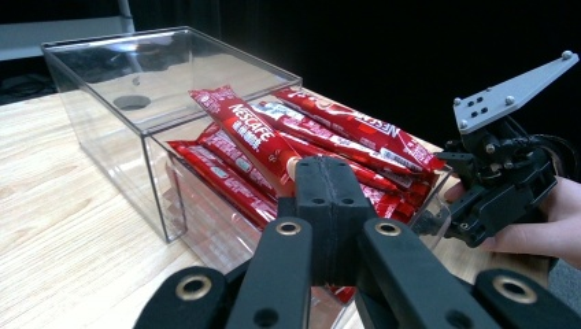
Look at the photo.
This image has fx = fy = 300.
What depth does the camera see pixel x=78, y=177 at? Estimated at 11.7 inches.
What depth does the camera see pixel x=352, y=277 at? Estimated at 3.3 inches.
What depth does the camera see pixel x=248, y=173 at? Estimated at 7.5 inches.
